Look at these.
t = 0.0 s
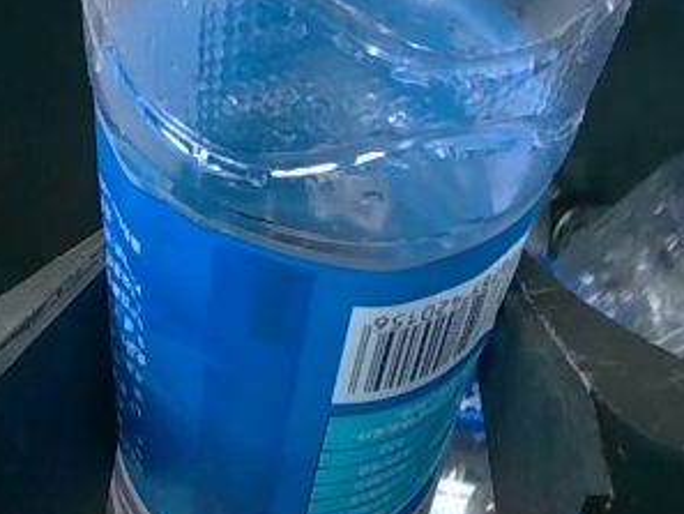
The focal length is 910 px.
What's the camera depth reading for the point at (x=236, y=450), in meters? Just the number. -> 0.111
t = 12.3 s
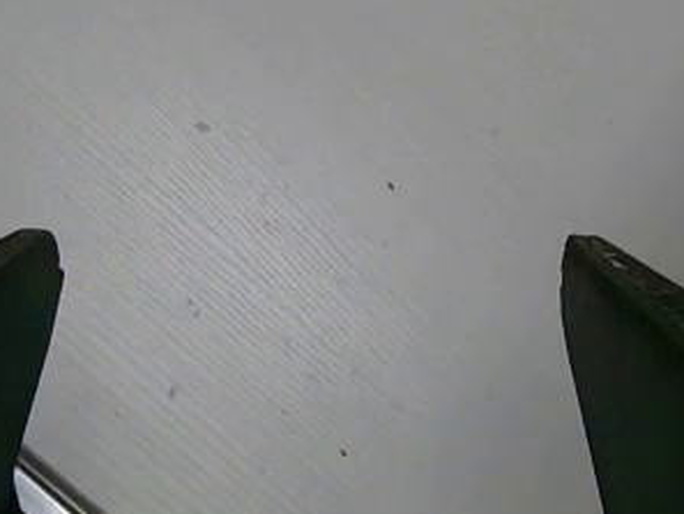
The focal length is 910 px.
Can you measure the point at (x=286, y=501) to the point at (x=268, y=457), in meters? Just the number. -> 0.018
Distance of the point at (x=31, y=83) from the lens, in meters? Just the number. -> 0.335
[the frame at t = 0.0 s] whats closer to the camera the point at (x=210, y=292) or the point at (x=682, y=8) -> point at (x=210, y=292)
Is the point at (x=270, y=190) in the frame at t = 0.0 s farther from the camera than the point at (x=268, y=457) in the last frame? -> no
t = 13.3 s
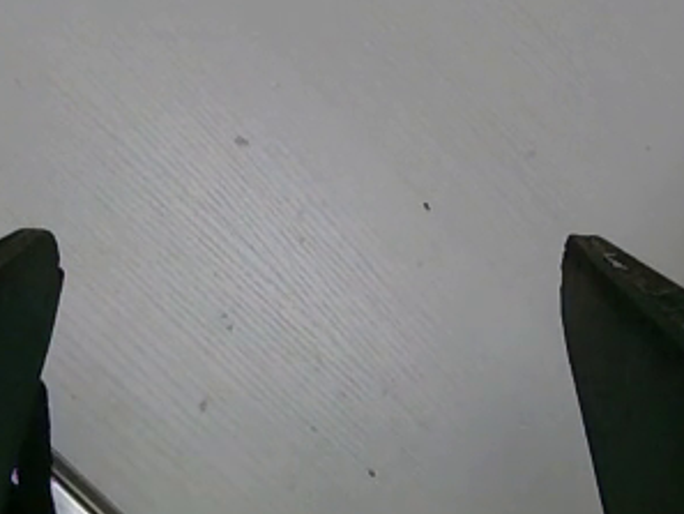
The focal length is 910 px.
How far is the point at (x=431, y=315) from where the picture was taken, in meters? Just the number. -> 0.388
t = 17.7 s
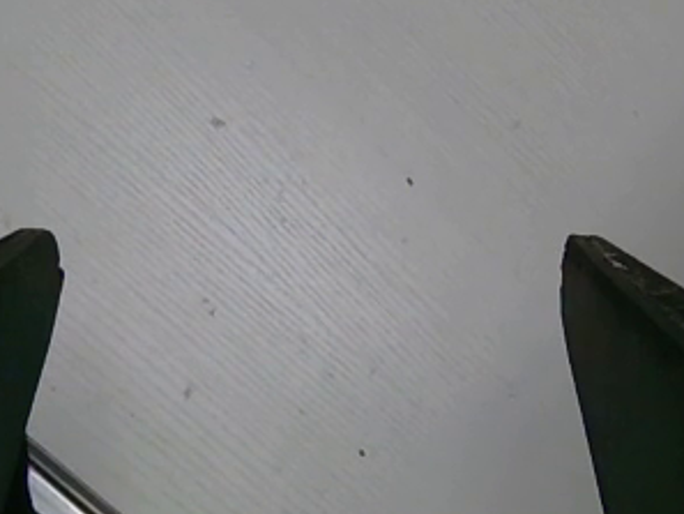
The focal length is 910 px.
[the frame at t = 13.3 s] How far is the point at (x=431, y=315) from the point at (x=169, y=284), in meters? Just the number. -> 0.113
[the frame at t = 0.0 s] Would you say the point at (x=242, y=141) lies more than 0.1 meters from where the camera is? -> no
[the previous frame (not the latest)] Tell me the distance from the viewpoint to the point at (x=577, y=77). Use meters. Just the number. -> 0.447
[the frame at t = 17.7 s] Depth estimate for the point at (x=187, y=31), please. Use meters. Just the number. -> 0.358
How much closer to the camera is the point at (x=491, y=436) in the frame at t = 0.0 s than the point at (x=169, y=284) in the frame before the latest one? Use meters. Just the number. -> 0.212
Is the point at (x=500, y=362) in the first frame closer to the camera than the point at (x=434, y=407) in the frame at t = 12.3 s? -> yes
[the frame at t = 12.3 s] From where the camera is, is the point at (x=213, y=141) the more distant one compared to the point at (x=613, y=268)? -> yes
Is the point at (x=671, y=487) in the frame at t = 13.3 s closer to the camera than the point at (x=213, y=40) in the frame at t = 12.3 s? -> yes
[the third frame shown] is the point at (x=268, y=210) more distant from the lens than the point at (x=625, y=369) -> yes
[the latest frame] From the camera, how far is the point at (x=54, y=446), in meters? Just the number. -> 0.315
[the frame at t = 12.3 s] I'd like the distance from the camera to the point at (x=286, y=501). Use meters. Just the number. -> 0.352
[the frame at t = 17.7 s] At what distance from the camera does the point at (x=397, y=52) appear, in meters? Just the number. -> 0.398
